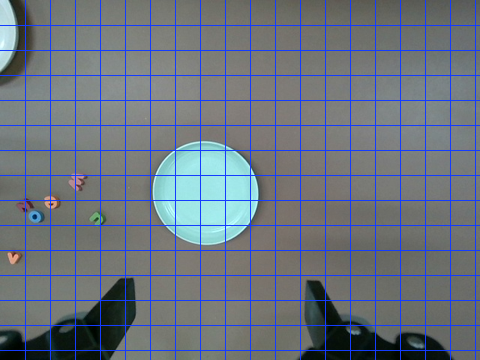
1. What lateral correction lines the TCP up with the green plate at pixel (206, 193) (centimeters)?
5.3 cm to the left
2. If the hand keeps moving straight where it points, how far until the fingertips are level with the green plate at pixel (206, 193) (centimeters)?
Approximately 39.9 cm
